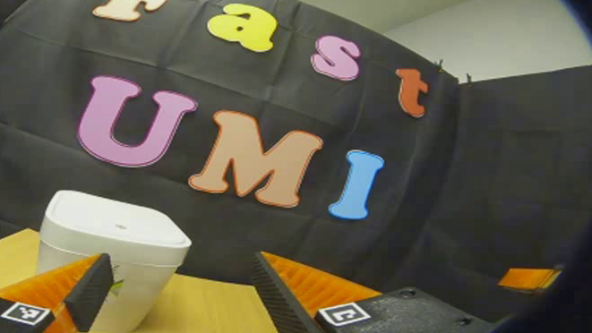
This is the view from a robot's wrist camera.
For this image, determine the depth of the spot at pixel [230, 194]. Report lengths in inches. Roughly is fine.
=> 30 in.
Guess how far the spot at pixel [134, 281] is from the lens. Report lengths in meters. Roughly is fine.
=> 0.31 m.
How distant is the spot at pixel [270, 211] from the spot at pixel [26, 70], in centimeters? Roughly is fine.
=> 86 cm.
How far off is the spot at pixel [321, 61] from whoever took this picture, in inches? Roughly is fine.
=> 34 in.
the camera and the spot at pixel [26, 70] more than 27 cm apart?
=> Yep.
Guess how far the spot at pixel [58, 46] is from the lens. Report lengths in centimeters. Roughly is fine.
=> 52 cm.
